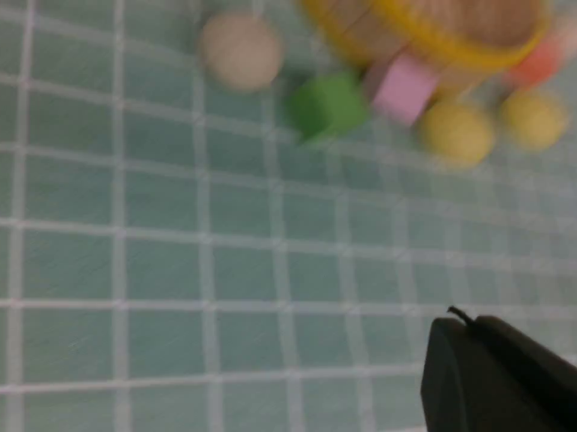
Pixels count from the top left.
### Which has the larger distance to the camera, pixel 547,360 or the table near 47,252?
The table near 47,252

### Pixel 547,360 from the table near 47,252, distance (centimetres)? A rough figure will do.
22 cm

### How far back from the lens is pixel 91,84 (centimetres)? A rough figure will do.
28 cm

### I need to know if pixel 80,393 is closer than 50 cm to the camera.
Yes

